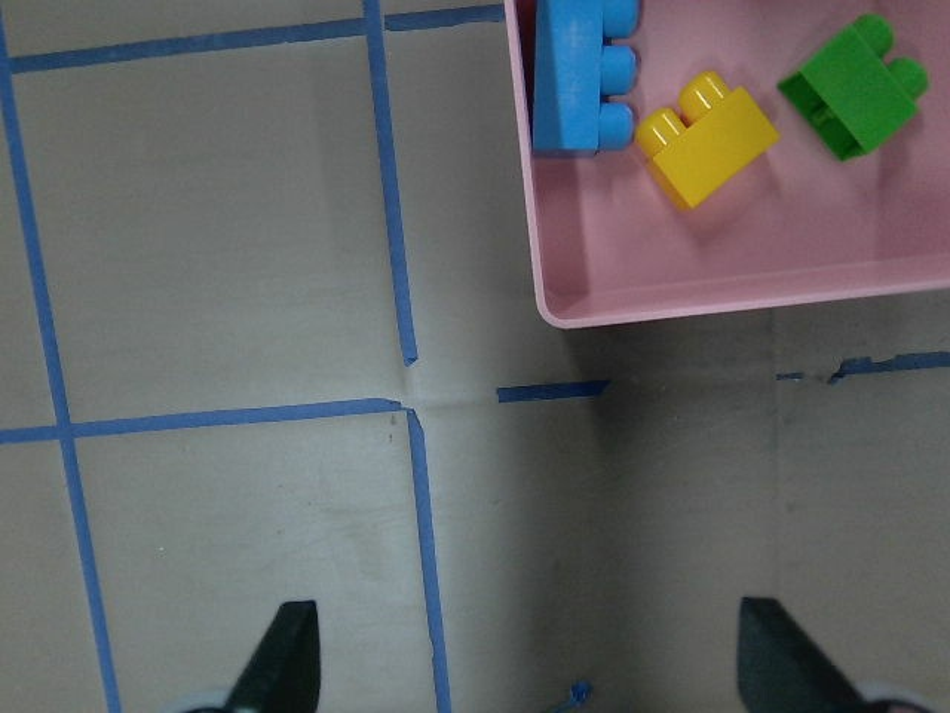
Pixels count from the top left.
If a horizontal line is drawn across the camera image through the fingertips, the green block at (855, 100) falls above it.
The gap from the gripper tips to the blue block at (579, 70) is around 32.1 centimetres.
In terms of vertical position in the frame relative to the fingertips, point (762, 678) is further down.
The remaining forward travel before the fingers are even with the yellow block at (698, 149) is 25.3 centimetres.
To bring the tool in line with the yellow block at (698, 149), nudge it right.
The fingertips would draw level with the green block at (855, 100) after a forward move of 24.8 centimetres.
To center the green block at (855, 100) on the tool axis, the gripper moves 19.7 centimetres to the right and 17.6 centimetres up.
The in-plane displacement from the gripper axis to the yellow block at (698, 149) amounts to 11.1 centimetres to the right and 15.0 centimetres up.
